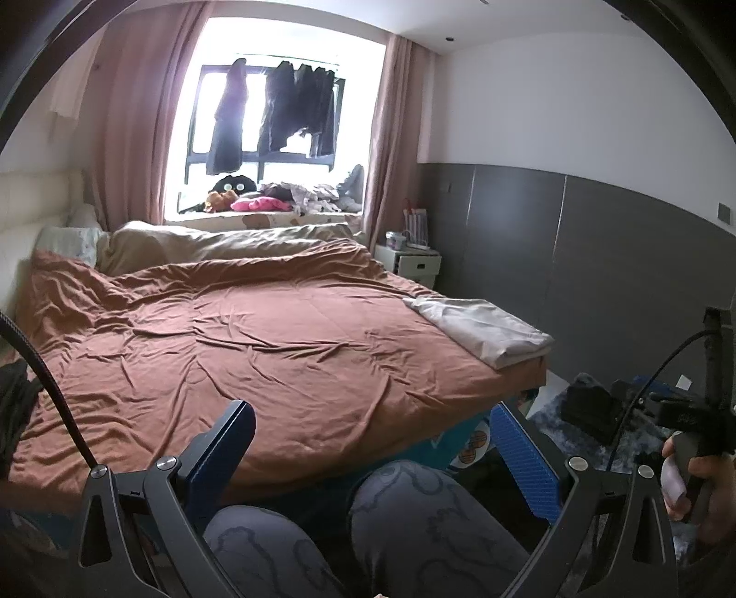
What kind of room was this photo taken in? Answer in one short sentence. It was taken in a bedroom.
Between the folded beige cloth at (488, 329) and the rumpled brown cover at (258, 340), what's the distance? About 0.61 metres.
Which is more close to camera, pixel (246, 223) or the folded beige cloth at (488, 329)? The folded beige cloth at (488, 329).
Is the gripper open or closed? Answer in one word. Open
What depth would a depth sensor at the camera report for the rumpled brown cover at (258, 340)? About 0.66 metres.
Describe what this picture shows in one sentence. A gripper with two blue-padded jaws is in front of a person's knees, facing a bed with a rumpled reddish-brown cover and a folded pale cloth on it, with dark clothes hanging by a window behind.
